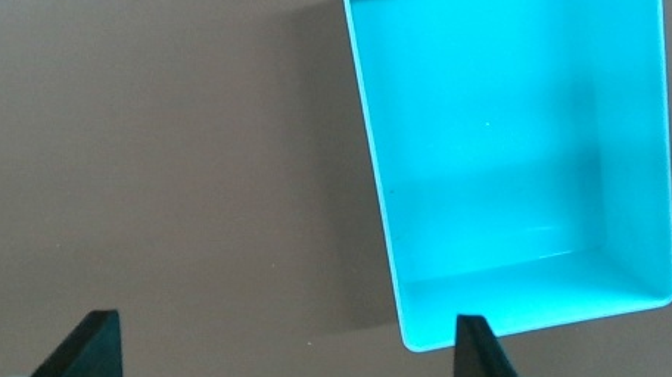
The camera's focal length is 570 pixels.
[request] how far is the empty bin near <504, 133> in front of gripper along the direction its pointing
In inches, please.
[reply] 15.4 inches.
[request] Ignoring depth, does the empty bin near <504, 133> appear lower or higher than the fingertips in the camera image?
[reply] Higher.
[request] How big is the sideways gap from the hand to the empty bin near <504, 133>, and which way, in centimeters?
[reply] 18.3 centimeters to the right.
